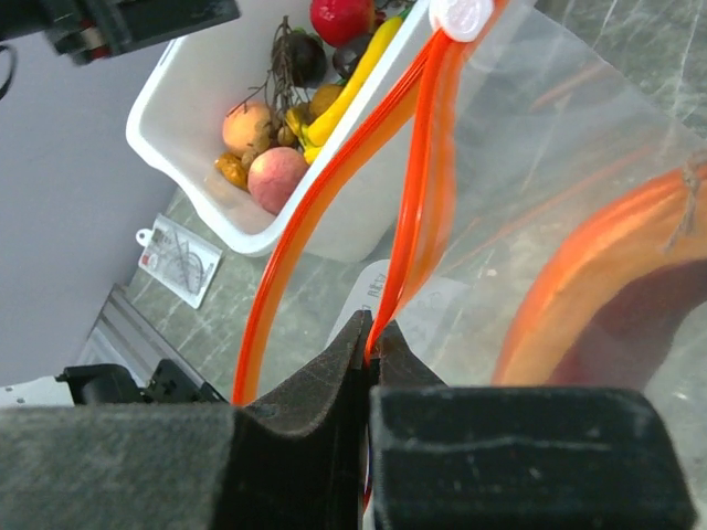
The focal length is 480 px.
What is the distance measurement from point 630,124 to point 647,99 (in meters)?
0.023

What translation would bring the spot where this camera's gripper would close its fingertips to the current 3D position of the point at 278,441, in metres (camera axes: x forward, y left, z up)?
(-0.106, 0.013, 0.002)

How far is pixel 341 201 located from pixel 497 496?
37.8cm

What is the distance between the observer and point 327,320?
1.640 feet

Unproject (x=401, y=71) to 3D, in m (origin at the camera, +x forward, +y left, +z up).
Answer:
(0.348, -0.036, 0.142)

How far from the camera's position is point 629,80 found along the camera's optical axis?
1.239 ft

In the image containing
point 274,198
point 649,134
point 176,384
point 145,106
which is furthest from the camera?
point 176,384

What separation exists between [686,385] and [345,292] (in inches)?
12.06

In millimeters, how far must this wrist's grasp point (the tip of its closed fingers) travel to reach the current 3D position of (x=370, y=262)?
338

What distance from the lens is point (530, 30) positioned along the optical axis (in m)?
0.434

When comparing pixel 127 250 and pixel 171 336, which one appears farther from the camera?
pixel 127 250

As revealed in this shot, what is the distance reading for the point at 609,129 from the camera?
0.379m

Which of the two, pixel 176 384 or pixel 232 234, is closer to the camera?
pixel 232 234

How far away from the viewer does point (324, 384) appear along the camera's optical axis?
87 mm

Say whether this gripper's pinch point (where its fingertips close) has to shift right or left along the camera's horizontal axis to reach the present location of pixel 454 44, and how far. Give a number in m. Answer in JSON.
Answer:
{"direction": "right", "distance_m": 0.021}

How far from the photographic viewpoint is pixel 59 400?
0.443 metres

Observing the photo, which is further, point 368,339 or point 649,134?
point 649,134

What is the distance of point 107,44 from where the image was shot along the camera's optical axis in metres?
0.262

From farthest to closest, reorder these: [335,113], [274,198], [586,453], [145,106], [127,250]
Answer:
1. [127,250]
2. [145,106]
3. [274,198]
4. [335,113]
5. [586,453]

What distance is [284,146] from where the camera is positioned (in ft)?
1.770

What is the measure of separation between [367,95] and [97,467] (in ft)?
1.119

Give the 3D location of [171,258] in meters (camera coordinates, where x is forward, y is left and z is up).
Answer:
(0.688, 0.251, 0.009)

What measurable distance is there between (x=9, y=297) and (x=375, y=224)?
1.726ft

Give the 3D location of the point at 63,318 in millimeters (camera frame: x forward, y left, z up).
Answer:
(728, 420, -78)

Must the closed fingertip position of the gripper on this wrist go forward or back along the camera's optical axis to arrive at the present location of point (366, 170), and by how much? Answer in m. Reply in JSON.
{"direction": "forward", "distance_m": 0.248}

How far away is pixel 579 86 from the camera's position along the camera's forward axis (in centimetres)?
40.3

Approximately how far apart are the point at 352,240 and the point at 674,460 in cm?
42.3
